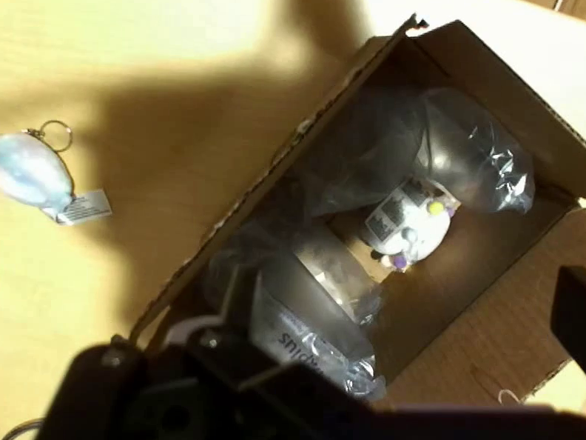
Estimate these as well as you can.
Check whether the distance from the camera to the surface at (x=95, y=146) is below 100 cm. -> Yes
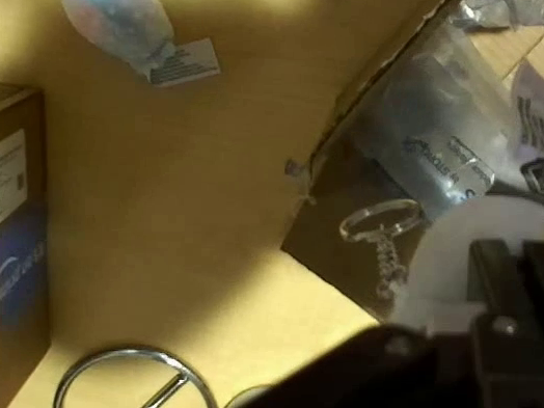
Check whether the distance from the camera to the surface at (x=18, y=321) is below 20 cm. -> No
